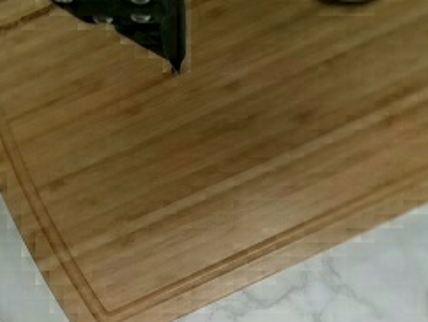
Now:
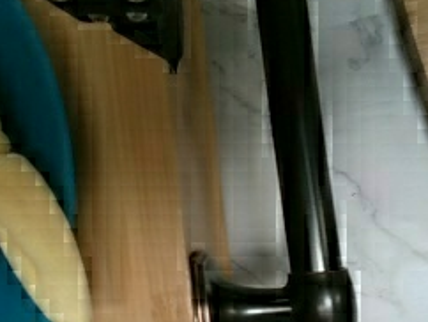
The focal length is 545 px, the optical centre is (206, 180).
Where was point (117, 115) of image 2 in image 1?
out of view
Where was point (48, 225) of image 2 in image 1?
out of view
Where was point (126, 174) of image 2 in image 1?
out of view
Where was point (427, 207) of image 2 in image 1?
[43, 318]
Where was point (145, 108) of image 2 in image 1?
out of view
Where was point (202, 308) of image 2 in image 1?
out of view
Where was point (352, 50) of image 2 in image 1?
out of view
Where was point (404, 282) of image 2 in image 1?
out of view
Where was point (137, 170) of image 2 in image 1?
out of view
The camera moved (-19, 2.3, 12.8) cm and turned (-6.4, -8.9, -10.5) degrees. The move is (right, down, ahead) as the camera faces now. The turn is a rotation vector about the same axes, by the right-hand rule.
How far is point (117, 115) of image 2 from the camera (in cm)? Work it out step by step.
Match in image 1: out of view, so can't triangulate
Depth ≈ 19.2 cm
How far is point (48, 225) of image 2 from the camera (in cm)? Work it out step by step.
Match in image 1: out of view, so can't triangulate
Depth ≈ 15.8 cm
